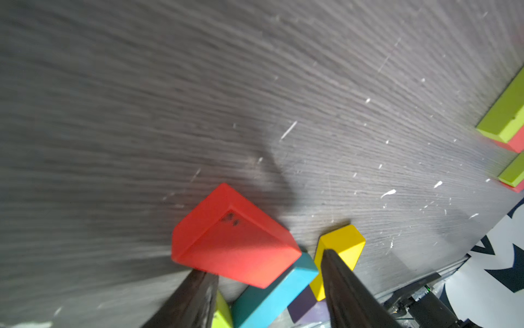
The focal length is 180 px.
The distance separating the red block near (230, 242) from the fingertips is 3 centimetres.
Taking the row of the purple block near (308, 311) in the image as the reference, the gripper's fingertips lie above it.
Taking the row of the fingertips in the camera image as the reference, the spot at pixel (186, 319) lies below it.
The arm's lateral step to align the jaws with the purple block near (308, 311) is 3 centimetres right.
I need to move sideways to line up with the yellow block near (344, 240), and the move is 5 centimetres right.
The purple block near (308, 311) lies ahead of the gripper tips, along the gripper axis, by 2 centimetres.
